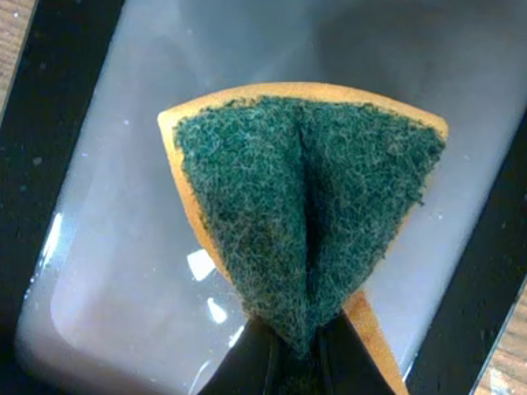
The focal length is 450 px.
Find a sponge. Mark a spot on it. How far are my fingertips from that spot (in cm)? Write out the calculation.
Where the fingertips would meet: pixel (294, 320), depth ≈ 9.5 cm
Sponge: pixel (303, 157), depth ≈ 9.1 cm
Ahead = object depth − fingertip depth = 9.1 − 9.5 = -0.4 cm
Right of the fingertips ≈ 0.2 cm
Down from the fingertips ≈ -3.5 cm
Total distance = √(ahead² + right² + down²) = √((-0.4)² + 0.2² + (-3.5)²) = 3.5 cm
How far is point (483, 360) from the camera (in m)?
0.150
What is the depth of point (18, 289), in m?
0.190
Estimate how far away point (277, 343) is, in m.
0.073
